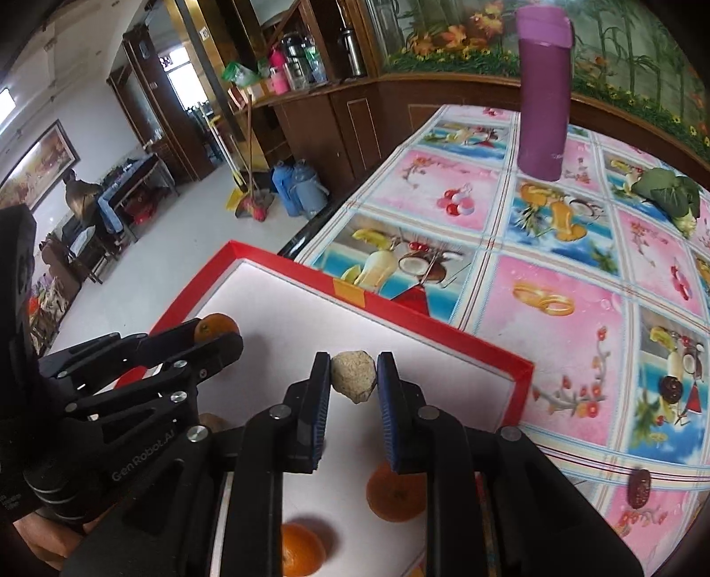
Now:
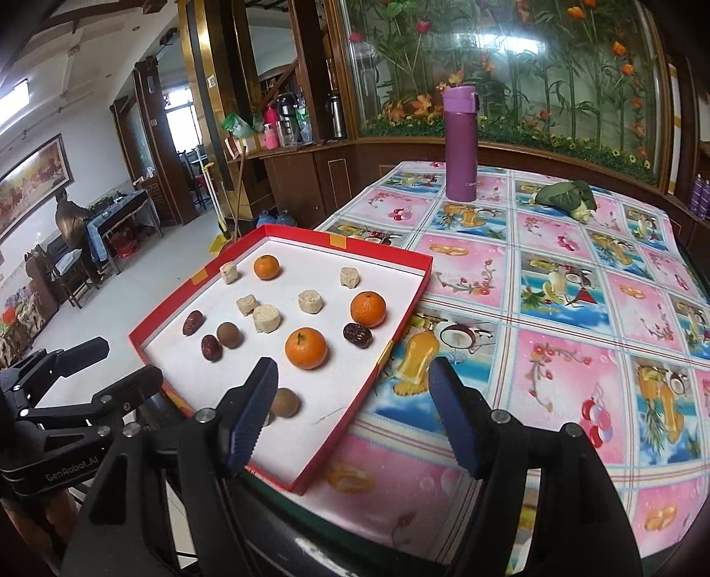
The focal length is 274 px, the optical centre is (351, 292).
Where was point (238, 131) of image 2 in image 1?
[241, 80]
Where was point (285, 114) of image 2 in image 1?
[293, 55]
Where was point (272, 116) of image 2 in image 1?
[278, 58]
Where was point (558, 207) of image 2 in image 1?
[658, 205]
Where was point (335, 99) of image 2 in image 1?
[349, 33]
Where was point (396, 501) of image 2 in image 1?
out of view
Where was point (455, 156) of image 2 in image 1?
[538, 111]
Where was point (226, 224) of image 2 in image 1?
[241, 177]
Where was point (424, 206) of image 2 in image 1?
[489, 184]
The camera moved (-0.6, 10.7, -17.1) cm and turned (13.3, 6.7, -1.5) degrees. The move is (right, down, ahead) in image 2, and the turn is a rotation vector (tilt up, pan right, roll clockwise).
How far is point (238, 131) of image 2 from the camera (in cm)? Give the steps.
Same point in image 1: (241, 80)
Lens distortion: too large to triangulate
Depth by eye ≈ 157.0 cm
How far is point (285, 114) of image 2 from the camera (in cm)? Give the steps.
Same point in image 1: (293, 55)
Lens distortion: too large to triangulate
Depth by eye ≈ 153.9 cm
